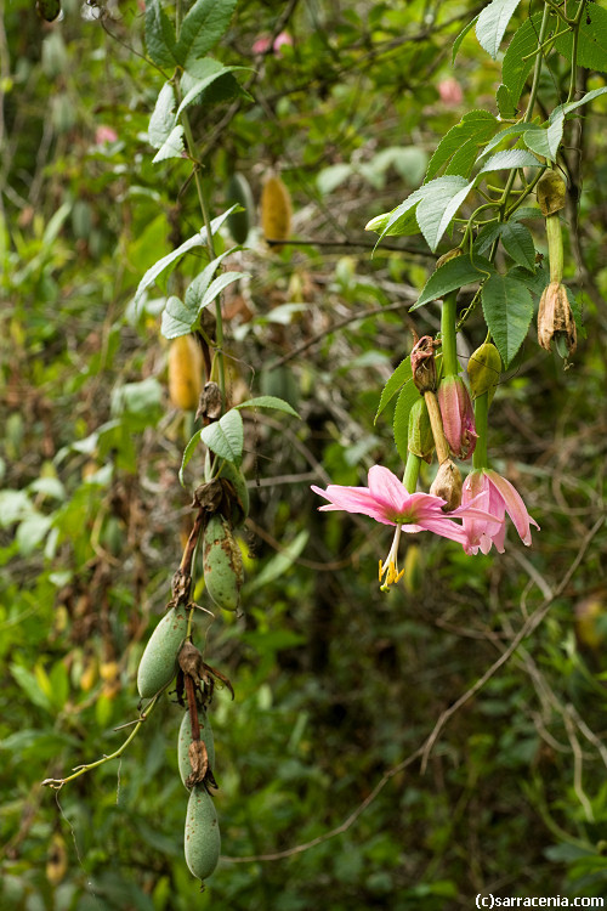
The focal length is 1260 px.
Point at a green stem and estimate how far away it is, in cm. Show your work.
Location: (449, 334)
Endpoints: (449, 292), (451, 375)
Size in pixels = sqrt((451 - 449)**2 + (375 - 292)**2) = 83 px
Actual size ~ 4.9 cm
Depth = focal length * actual size / size in pixels = 1260 * 4.9 / 83 = 74.4 cm
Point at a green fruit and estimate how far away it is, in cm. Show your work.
Location: (221, 564)
Endpoints: (216, 513), (227, 610)
Size in pixels = sqrt((227 - 216)**2 + (610 - 513)**2) = 98 px
Actual size ~ 6.2 cm
Depth = focal length * actual size / size in pixels = 1260 * 6.2 / 98 = 79.7 cm
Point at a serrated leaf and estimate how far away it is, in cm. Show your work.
Location: (176, 255)
Endpoints: (132, 300), (234, 205)
Size in pixels = sqrt((234 - 132)**2 + (300 - 205)**2) = 139 px
Actual size ~ 9.7 cm
Depth = focal length * actual size / size in pixels = 1260 * 9.7 / 139 = 87.9 cm
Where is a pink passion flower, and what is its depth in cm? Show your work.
Location: (400, 511)
Endpoints: (312, 487), (492, 526)
Size in pixels = sqrt((492 - 312)**2 + (526 - 487)**2) = 184 px
Actual size ~ 10.9 cm
Depth = focal length * actual size / size in pixels = 1260 * 10.9 / 184 = 74.6 cm
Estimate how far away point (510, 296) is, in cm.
74.9
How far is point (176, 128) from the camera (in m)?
0.914
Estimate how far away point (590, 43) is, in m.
0.844
